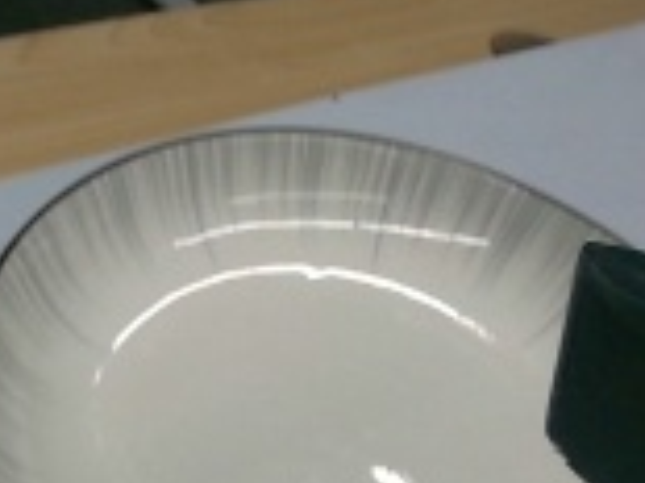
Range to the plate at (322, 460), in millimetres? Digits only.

212

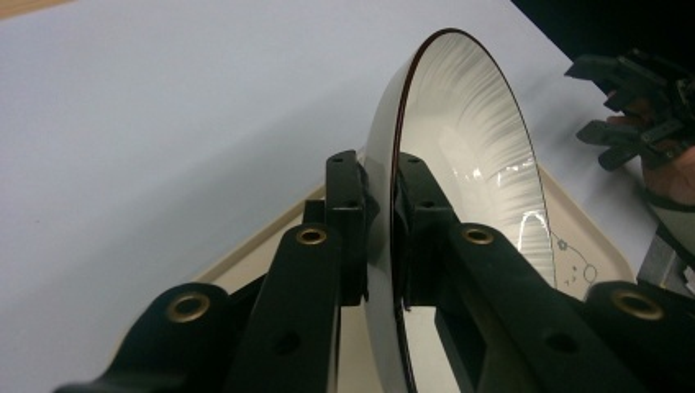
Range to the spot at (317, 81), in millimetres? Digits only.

321

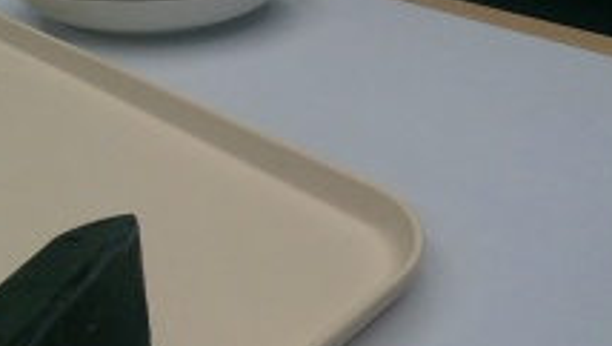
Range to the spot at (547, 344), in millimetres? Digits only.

173

